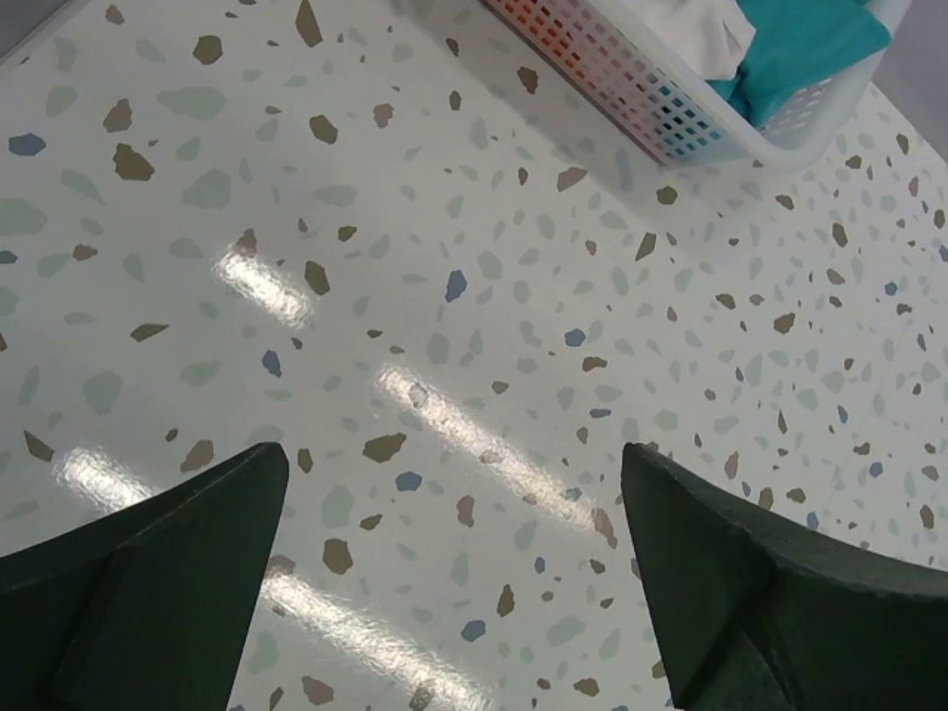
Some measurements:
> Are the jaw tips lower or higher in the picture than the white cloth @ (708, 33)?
lower
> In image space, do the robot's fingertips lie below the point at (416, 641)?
no
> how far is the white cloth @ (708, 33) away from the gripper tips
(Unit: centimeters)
31.5
